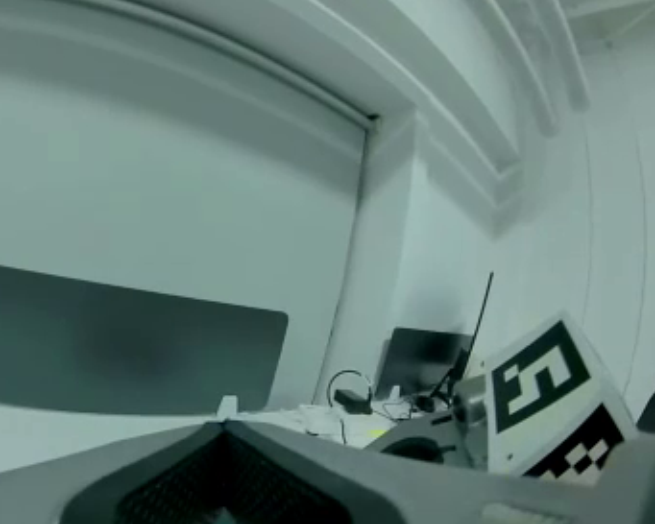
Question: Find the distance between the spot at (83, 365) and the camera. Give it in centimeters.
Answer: Approximately 35.6 cm

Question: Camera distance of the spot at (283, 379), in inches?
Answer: Approximately 39.1 in

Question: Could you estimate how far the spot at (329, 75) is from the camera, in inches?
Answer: Approximately 38.9 in

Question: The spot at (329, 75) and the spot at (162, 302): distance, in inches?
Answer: Approximately 38.3 in

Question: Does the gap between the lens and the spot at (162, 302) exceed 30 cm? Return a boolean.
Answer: True

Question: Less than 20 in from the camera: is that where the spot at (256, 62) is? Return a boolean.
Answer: False

